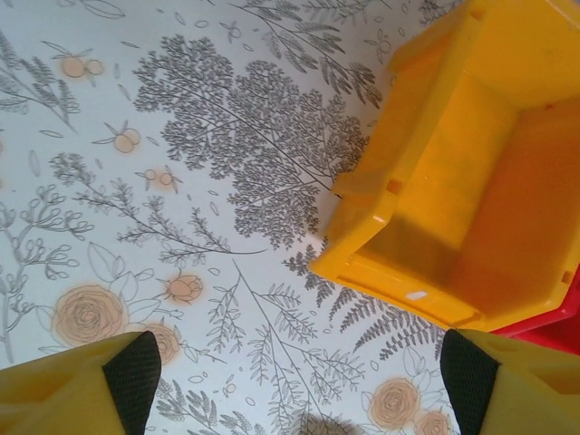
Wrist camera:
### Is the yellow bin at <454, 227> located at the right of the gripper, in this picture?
Yep.

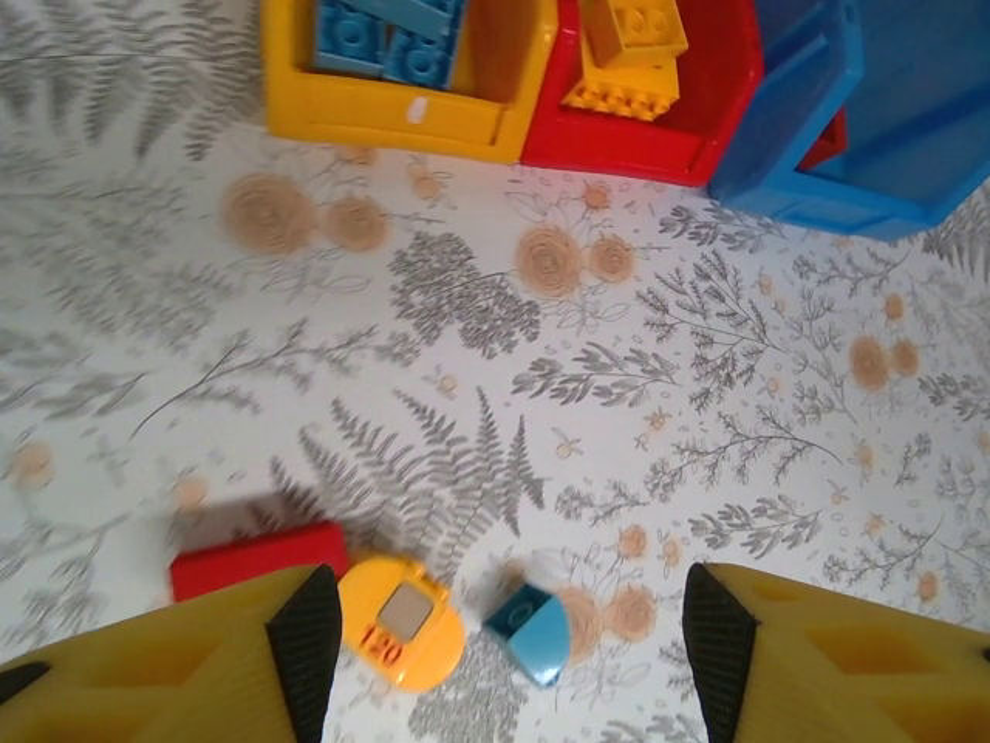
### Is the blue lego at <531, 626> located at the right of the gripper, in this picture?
Yep.

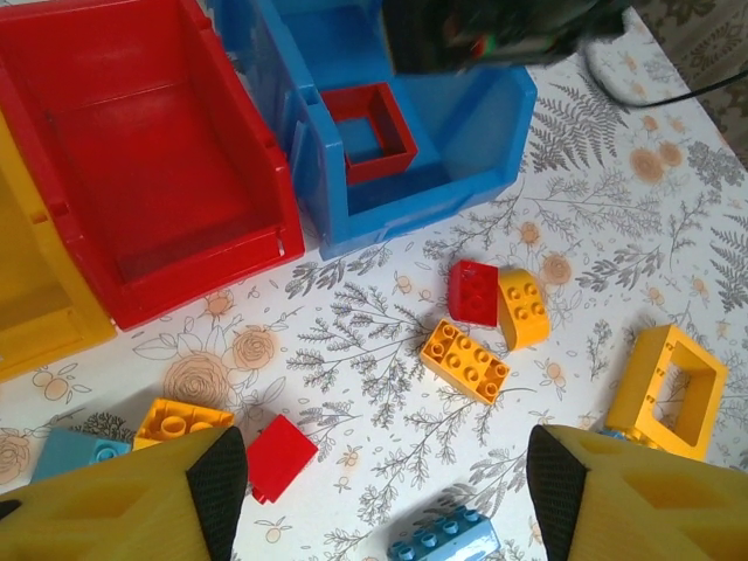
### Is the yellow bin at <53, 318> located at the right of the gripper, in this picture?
Nope.

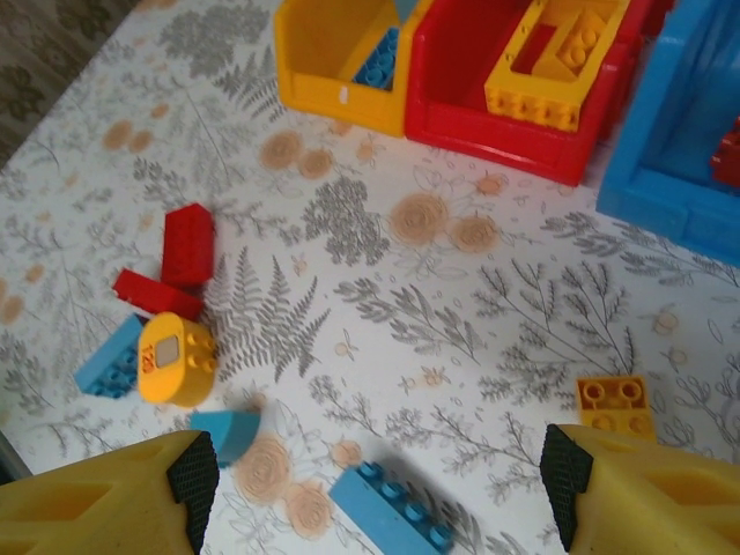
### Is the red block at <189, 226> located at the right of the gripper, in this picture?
Nope.

